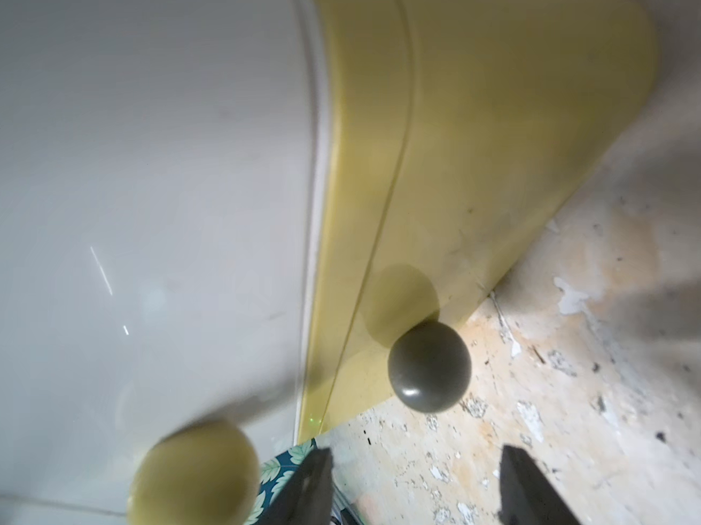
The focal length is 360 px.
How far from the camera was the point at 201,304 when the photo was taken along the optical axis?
61mm

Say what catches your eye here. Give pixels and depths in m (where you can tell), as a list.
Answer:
- yellow knob (193, 492): 0.090 m
- dark knob (428, 366): 0.110 m
- white drawer (99, 118): 0.038 m
- yellow bottom drawer (476, 118)

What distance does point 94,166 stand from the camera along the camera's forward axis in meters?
0.04

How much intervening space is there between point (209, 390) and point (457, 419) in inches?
5.45

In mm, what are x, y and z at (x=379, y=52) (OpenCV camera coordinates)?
(4, -23, 42)

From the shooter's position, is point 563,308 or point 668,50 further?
point 563,308

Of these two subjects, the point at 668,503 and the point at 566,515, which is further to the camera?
the point at 668,503

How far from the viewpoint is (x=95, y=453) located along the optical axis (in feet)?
0.29

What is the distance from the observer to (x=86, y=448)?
0.08 meters

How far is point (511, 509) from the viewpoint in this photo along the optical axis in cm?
7.8

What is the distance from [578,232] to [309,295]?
0.252 ft

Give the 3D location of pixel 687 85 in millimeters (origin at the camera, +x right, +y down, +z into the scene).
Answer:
(69, -34, 64)

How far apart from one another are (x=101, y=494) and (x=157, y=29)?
0.384ft

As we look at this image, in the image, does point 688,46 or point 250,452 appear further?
point 250,452

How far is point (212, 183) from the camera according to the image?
45 mm

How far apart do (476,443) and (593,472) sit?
0.218 ft

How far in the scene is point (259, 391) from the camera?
10.1cm

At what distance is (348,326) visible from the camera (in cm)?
9.2
